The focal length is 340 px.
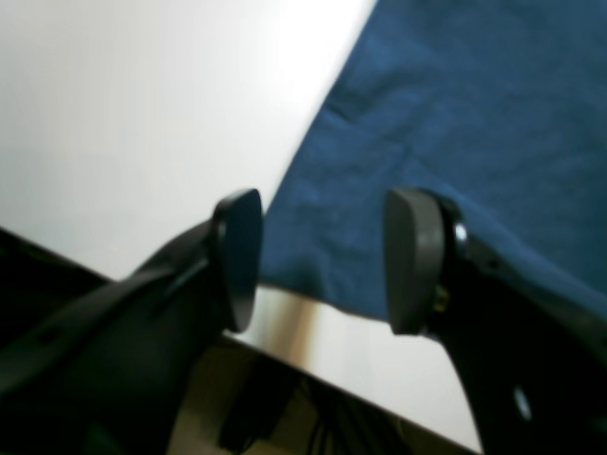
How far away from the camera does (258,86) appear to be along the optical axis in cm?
16.2

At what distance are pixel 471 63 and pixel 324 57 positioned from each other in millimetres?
88

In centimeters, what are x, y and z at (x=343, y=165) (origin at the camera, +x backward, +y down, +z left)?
(-17.4, -3.2, -2.1)

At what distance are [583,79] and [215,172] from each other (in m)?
0.23

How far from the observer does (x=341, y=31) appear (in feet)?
0.55

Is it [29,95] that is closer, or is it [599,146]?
[29,95]

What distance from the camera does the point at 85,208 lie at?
0.15m

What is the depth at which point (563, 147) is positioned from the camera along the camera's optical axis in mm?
202

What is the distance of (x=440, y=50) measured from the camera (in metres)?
0.18

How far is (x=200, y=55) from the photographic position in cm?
15.7

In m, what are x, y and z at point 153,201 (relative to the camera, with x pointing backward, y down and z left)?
(-0.157, -0.011, 0.066)

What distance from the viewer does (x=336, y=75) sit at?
0.17 metres

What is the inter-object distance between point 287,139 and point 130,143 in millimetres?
68

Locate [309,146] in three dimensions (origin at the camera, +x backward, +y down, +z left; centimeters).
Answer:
(-16.9, -4.0, -0.3)

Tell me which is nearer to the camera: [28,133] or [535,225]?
[28,133]

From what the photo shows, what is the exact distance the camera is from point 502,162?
0.641ft

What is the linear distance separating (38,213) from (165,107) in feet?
0.23

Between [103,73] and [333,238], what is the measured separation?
0.406 ft

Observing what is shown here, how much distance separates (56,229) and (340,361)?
0.14 metres

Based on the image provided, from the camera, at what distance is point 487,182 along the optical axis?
0.20 metres

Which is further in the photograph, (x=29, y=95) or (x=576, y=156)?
(x=576, y=156)
